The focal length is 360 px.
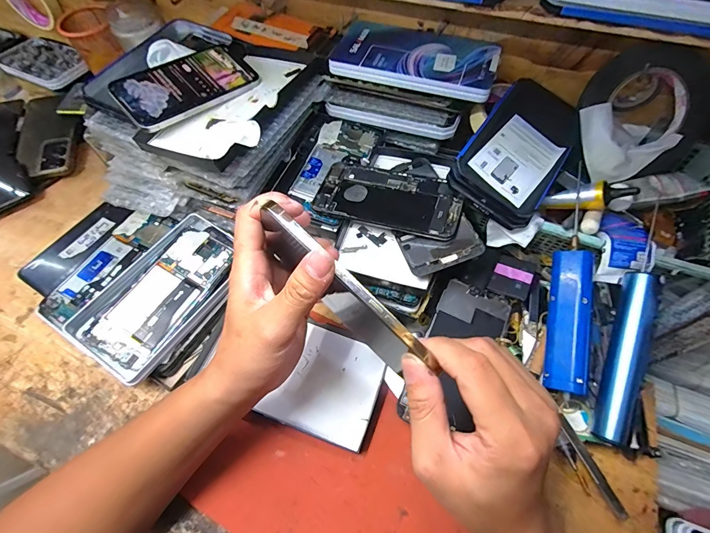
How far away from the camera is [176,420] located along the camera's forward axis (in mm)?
251

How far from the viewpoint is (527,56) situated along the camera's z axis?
0.418 m

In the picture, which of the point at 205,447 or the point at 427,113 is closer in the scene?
the point at 205,447

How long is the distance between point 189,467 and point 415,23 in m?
0.516

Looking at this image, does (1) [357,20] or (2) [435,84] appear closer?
(2) [435,84]

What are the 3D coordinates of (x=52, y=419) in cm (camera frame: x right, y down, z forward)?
(-29.4, 14.9, 34.8)

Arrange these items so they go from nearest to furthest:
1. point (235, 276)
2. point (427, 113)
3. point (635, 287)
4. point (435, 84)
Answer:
point (235, 276), point (635, 287), point (435, 84), point (427, 113)

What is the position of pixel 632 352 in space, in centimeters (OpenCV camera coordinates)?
(24.7, 7.6, 31.8)

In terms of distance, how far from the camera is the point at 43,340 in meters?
0.391

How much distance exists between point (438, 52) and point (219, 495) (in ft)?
1.629

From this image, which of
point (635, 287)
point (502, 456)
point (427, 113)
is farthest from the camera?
point (427, 113)

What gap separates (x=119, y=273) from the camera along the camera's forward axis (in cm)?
39.8

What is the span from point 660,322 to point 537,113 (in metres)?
0.246

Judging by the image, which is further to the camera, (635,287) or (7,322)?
(7,322)

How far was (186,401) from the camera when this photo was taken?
25.1 cm

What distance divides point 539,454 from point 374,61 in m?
0.394

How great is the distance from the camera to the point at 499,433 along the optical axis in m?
0.185

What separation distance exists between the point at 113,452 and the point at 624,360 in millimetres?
422

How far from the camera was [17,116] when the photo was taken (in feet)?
1.886

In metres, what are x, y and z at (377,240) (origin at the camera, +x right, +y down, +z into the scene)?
(0.025, -0.028, 0.384)

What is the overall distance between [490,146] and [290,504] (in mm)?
392

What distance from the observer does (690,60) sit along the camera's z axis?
13.57 inches

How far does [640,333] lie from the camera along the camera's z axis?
320 millimetres
